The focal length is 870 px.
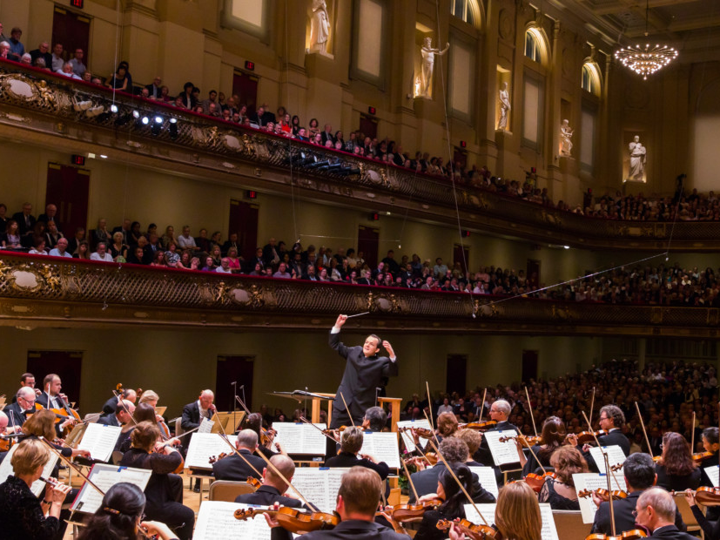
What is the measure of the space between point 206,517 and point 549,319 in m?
23.8

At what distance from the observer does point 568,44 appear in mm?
33126

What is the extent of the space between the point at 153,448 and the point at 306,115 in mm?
16290

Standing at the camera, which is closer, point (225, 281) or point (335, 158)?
point (225, 281)

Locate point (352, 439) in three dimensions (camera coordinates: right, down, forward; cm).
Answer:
(-7, 146, 747)

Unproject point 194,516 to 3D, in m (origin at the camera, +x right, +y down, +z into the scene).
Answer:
(-1.34, 2.01, 7.13)

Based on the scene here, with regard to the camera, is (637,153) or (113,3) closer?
(113,3)

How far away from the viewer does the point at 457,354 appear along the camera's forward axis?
2763cm

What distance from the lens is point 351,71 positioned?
79.8 feet

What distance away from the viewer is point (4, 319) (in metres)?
14.4

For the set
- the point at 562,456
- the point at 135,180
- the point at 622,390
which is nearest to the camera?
the point at 562,456

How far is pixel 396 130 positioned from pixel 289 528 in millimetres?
21396

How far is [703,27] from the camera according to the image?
33.1m

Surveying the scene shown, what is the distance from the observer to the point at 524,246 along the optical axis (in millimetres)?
31697

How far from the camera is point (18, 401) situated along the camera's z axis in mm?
10289

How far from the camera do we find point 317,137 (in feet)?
68.8

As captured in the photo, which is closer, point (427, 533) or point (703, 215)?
point (427, 533)

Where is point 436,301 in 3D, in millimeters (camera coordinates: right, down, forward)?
(2055, 851, 23159)

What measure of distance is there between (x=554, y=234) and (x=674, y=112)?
946 centimetres

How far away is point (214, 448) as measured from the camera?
881cm

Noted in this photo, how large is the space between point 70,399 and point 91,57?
703 centimetres

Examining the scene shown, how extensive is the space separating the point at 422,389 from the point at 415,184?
6232mm

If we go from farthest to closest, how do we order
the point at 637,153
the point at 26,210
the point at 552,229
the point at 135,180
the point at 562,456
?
the point at 637,153 → the point at 552,229 → the point at 135,180 → the point at 26,210 → the point at 562,456
